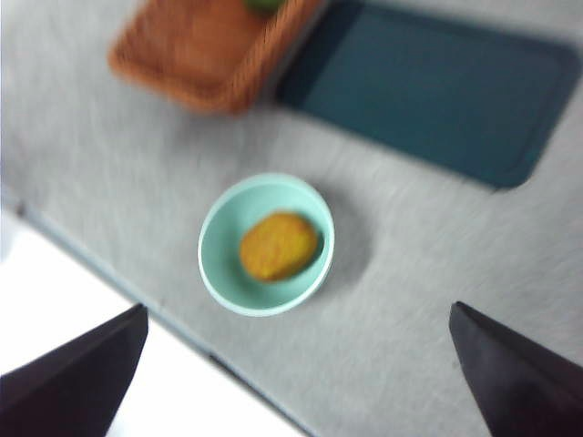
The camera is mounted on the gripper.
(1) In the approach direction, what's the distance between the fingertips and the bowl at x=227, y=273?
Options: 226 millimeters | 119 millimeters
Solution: 226 millimeters
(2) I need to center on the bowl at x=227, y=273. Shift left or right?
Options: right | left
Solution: left
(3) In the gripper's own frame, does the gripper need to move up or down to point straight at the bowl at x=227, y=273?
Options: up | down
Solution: down
